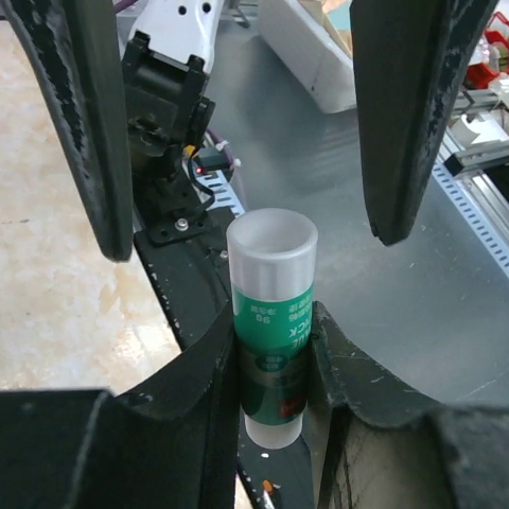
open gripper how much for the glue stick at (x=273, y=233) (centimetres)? 1.8 centimeters.
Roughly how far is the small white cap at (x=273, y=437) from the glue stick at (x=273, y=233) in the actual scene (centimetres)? 6.7 centimeters.
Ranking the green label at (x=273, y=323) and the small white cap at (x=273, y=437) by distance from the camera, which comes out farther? The small white cap.
